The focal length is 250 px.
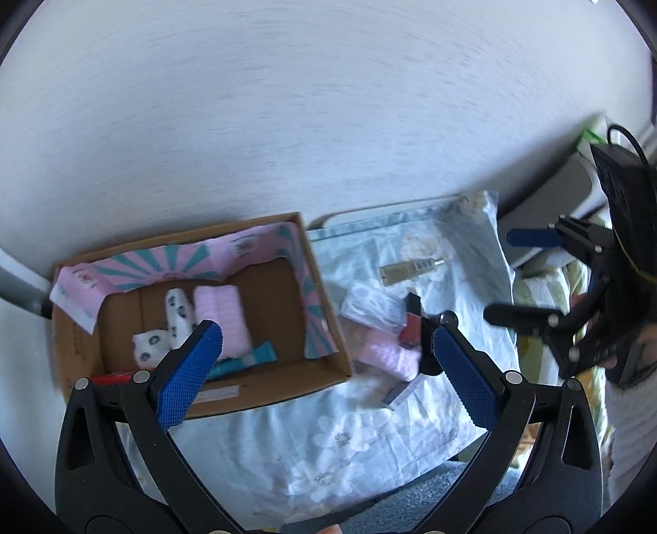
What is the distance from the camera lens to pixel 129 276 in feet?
0.806

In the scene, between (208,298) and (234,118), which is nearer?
(234,118)

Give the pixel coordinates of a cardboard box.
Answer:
(287,382)

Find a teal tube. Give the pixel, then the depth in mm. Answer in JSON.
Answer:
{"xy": [246, 361], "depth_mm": 278}

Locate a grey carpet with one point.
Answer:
(411, 501)

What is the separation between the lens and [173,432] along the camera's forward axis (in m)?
0.224

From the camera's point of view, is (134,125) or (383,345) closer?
(134,125)

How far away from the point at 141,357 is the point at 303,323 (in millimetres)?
217

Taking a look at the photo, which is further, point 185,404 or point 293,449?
point 293,449

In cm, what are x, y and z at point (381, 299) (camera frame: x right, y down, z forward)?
(7.1, 4.7, 33.3)

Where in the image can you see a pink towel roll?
[223,321]

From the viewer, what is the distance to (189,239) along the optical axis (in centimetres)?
23.7

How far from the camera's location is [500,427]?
0.146ft

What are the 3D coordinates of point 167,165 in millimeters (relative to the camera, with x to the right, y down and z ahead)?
(-136, -83, 171)

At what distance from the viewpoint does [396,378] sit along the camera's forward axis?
31.1 centimetres

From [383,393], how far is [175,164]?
35.1 cm

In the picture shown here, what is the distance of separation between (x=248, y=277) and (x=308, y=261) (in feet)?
0.395

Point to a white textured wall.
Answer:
[328, 123]

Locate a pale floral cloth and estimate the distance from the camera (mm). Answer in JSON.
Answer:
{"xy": [349, 444], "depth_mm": 264}

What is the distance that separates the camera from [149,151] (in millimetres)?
148

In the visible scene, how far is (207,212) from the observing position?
24.8 cm

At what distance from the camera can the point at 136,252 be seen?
0.216 metres
